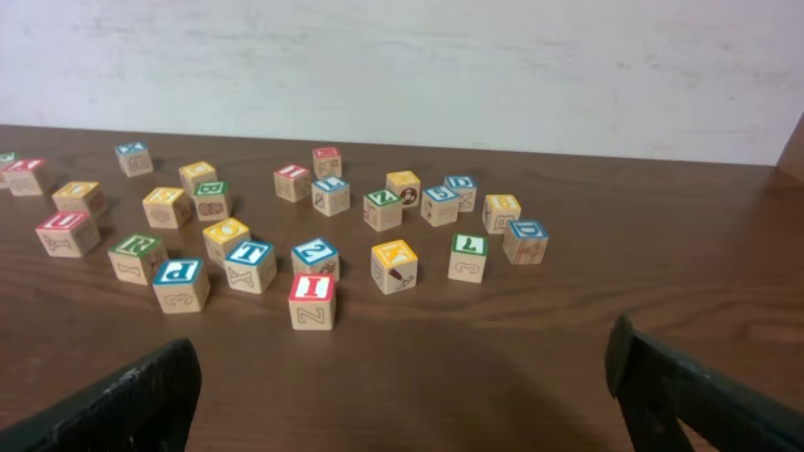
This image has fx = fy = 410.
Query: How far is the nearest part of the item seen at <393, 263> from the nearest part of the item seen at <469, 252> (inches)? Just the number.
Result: 1.2
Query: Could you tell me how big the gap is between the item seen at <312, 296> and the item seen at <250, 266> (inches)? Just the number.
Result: 1.4
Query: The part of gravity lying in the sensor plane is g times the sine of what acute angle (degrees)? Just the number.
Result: 56
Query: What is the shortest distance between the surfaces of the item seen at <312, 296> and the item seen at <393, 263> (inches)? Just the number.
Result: 1.6
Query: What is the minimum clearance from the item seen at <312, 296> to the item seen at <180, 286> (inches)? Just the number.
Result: 2.8
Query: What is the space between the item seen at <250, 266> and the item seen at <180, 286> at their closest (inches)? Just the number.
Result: 0.5
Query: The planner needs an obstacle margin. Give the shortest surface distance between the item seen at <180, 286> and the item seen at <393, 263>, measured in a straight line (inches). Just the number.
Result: 5.1
